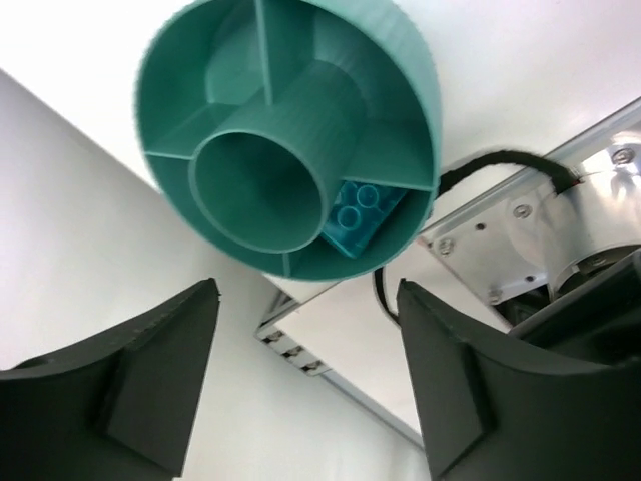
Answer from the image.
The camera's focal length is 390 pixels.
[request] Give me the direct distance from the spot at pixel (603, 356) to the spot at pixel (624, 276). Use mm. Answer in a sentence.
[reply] That's roughly 29 mm.
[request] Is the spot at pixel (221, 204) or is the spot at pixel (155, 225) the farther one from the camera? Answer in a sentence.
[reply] The spot at pixel (155, 225) is the farther one.
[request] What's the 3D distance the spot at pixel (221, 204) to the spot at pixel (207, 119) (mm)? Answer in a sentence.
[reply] They're about 63 mm apart.
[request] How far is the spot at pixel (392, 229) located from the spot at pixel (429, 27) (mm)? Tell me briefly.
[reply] roughly 112 mm
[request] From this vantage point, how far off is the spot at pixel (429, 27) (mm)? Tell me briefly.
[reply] 212 mm from the camera.
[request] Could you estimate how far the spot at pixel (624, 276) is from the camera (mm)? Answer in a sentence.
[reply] That's 137 mm.
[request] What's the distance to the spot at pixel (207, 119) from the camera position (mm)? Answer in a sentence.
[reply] That's 222 mm.
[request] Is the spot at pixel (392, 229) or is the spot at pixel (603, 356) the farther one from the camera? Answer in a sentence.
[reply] The spot at pixel (392, 229) is further.
